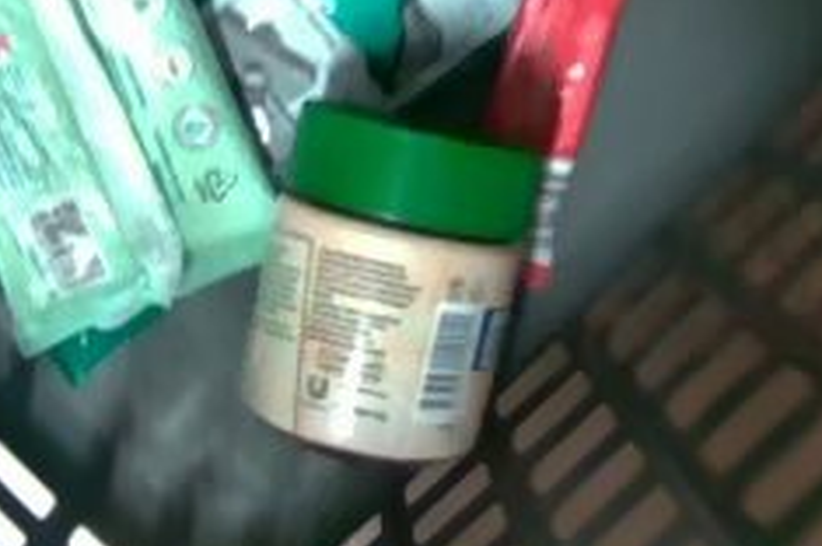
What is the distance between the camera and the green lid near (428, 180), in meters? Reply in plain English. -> Looking through the camera, the green lid near (428, 180) is about 0.277 m away.
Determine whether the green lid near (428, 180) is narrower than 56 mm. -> Yes
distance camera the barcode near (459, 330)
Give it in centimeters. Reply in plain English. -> The distance between the lens and the barcode near (459, 330) is 28.3 cm.
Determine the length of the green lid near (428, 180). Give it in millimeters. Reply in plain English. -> The estimated length of the green lid near (428, 180) is 62 mm.
